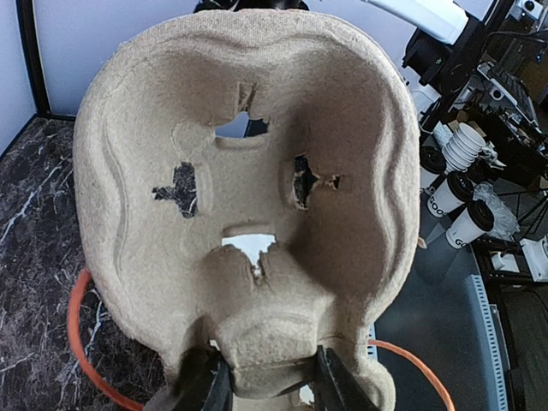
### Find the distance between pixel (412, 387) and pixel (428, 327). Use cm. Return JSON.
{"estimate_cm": 13.1}

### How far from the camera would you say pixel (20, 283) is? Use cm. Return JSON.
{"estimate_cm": 35.4}

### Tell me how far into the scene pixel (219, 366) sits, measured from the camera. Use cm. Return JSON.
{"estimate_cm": 8.0}

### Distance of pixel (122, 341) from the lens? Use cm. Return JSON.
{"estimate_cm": 36.2}

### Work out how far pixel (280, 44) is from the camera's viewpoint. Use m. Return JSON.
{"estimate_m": 0.073}

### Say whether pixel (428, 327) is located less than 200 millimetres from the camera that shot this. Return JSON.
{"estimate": false}

